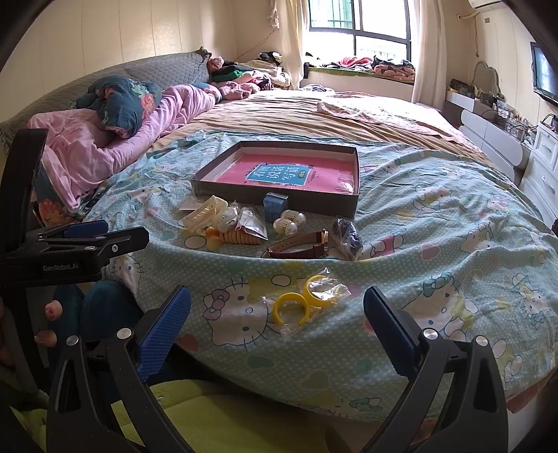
Tell me the distance between the camera and the spot at x=415, y=339. (in millimeters) Roughly is fine. Return JSON. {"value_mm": 61}
Tell me the distance between the camera and the spot at x=386, y=320. (in millimeters) Roughly is fine. Return JSON. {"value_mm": 81}
Tell me the distance between the camera and the spot at x=177, y=393. (in millimeters) Roughly is fine. Return JSON. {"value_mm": 167}
Tell me the distance between the camera and the spot at x=418, y=80. (in millimeters) Roughly is fine. Return JSON. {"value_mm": 1715}
